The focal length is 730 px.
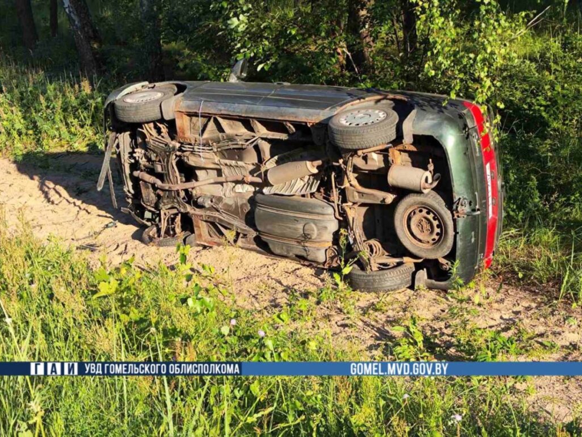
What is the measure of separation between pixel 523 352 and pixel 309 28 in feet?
17.9

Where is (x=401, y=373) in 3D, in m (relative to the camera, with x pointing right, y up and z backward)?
(0.54, -0.76, -3.59)

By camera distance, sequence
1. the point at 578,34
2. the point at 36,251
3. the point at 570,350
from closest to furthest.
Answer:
the point at 570,350 < the point at 36,251 < the point at 578,34

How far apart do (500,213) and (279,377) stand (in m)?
3.06

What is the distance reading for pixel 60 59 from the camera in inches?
611

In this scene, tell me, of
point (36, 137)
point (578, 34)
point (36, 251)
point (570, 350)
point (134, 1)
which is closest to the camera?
point (570, 350)

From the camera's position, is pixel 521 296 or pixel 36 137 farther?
pixel 36 137

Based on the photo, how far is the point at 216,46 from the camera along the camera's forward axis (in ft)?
35.4

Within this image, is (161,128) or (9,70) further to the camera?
(9,70)

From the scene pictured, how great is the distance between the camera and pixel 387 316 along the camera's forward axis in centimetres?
616

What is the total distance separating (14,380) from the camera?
4.41 metres

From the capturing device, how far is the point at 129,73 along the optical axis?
13382 mm

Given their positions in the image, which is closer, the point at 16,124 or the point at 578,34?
the point at 578,34

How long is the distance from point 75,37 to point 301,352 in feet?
35.8

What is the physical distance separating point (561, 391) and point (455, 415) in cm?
132

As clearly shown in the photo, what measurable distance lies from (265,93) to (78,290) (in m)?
2.67

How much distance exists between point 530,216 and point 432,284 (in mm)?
1866

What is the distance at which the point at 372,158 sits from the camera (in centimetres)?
636

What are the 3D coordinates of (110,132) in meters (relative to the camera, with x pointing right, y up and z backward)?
(-2.03, 0.97, -8.22)

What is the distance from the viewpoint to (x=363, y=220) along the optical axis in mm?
6711

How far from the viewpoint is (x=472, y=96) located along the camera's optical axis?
8.47 metres

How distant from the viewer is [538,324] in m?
5.97

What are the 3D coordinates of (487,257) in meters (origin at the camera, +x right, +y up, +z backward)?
(1.76, -0.35, -6.56)
